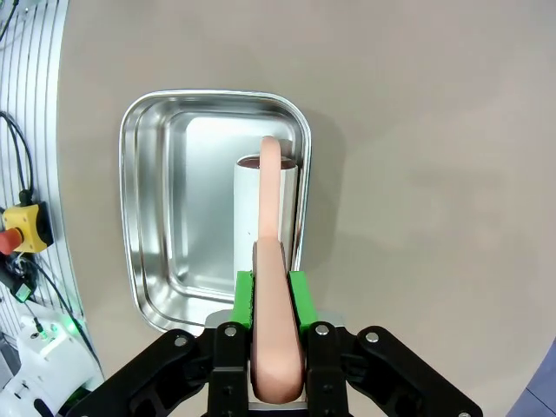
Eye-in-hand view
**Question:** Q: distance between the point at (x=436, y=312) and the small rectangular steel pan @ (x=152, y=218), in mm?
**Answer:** approximately 271 mm

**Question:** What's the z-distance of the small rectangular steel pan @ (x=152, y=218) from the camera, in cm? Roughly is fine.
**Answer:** approximately 25 cm

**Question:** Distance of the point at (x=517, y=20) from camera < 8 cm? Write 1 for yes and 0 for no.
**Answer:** 0

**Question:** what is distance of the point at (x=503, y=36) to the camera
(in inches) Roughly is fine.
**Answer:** approximately 7 in

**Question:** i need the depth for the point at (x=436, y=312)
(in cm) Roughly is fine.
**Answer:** approximately 27 cm

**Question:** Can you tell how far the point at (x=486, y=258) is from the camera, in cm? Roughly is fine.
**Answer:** approximately 25 cm

